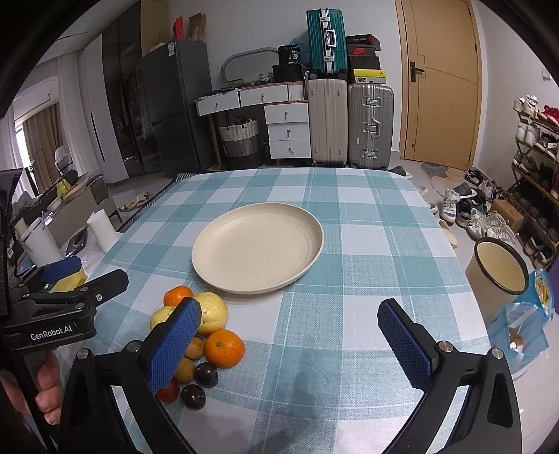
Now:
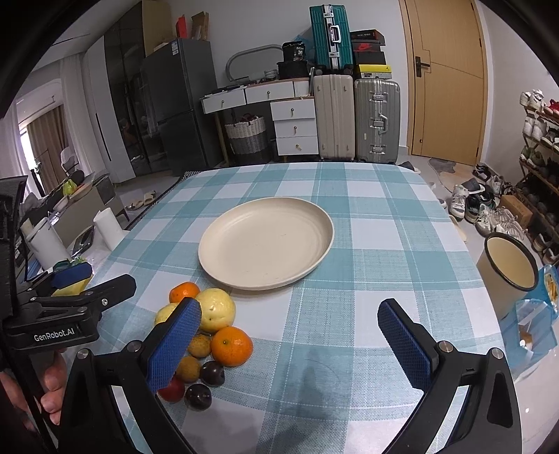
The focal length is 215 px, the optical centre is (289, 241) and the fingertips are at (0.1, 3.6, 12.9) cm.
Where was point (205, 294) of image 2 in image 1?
[198, 298]
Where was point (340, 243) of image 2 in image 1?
[330, 248]
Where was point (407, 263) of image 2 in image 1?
[395, 268]
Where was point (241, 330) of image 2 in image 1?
[233, 333]
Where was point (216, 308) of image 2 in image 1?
[209, 311]
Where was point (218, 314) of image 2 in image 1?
[211, 318]
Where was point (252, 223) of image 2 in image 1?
[245, 228]
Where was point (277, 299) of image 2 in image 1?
[268, 303]
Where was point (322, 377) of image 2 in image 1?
[312, 378]
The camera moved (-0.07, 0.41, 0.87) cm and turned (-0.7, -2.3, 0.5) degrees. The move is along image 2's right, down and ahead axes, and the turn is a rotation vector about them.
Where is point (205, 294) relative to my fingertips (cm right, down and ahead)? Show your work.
Match in image 1: (198, 298)
Lens distortion: small
Corrected for the turn = (198, 298) rotated by (0.7, 2.3, -0.5) degrees = (209, 295)
Parallax in x = 209 - 205 = 4 px, too small to triangulate
Estimated depth ≈ 21.6 cm
Right of the camera ≈ -9.1 cm
Down from the camera ≈ 5.8 cm
From the fingertips = (right, down, depth) - fingertips = (-9.1, 5.8, 21.6) - (0.1, 3.6, 12.9) = (-9.2, 2.2, 8.7) cm
Is that point where the fingertips would close? no
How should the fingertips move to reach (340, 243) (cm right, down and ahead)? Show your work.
Match in image 1: (330, 248)
Lens distortion: small
Corrected for the turn = (330, 248) rotated by (0.7, 2.3, -0.5) degrees = (339, 245)
Parallax in y = 245 - 243 = 2 px, too small to triangulate
Estimated depth ≈ 31.5 cm
Right of the camera ≈ 7.7 cm
Down from the camera ≈ 0.2 cm
From the fingertips = (right, down, depth) - fingertips = (7.7, 0.2, 31.5) - (0.1, 3.6, 12.9) = (7.6, -3.4, 18.6) cm
Is that point where the fingertips would close? no
